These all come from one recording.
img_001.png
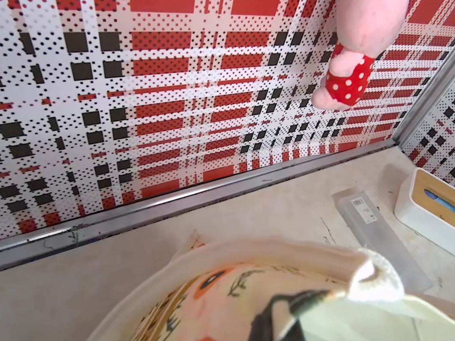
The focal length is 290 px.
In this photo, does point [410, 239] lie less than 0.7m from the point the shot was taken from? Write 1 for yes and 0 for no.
1
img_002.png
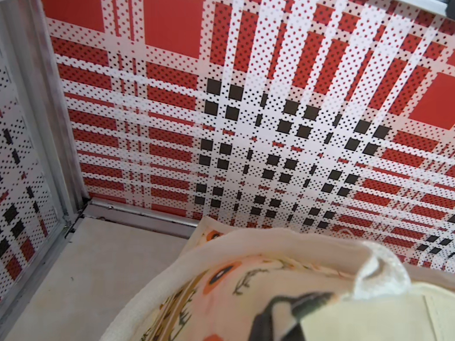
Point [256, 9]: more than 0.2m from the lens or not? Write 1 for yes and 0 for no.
1
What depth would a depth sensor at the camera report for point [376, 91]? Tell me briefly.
Close to 0.363m.
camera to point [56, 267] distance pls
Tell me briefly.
The camera is 0.491m from point [56, 267].
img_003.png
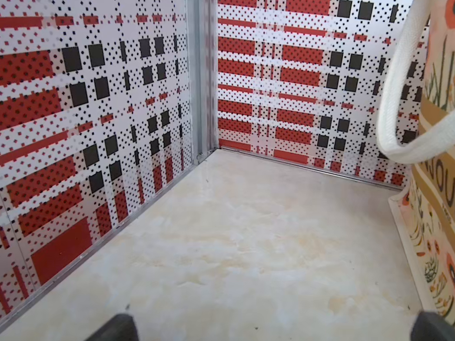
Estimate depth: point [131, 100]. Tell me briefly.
Estimated at 0.413m.
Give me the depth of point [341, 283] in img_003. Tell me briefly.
Depth: 0.285m.
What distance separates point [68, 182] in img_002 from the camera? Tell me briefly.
The camera is 0.534m from point [68, 182] in img_002.
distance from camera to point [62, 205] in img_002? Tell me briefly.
0.565m from the camera.
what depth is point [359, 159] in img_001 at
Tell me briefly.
I'd say 0.695m.
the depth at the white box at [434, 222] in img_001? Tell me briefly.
It's 0.544m away.
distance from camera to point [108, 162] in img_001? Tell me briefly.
Close to 0.475m.
